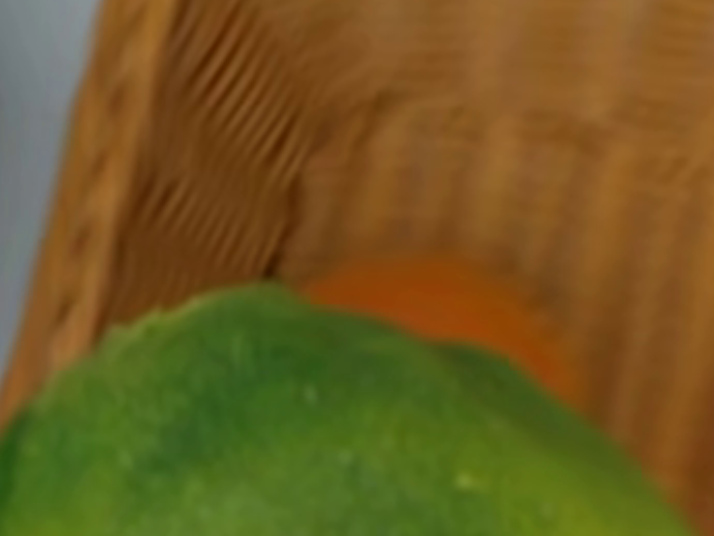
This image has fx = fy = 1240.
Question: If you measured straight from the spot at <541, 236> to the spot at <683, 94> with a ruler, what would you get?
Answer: approximately 41 millimeters

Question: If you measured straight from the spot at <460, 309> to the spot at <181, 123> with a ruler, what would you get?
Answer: approximately 60 millimeters

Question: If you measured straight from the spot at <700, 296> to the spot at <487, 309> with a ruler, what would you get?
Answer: approximately 59 millimeters

